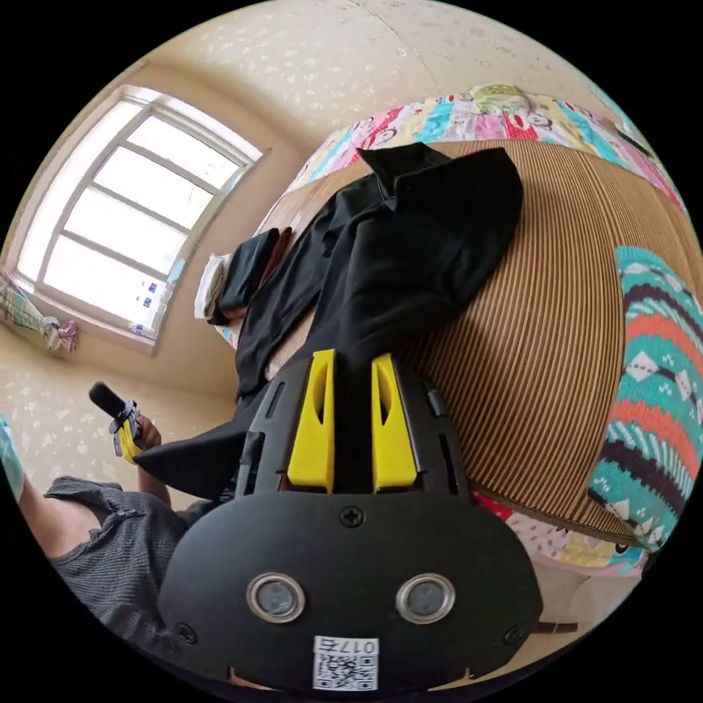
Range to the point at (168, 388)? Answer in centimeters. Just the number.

135

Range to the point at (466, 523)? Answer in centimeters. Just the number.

4

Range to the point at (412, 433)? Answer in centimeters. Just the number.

7

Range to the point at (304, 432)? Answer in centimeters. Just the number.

7

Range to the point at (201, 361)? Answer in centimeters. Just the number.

149

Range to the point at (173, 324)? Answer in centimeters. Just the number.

126

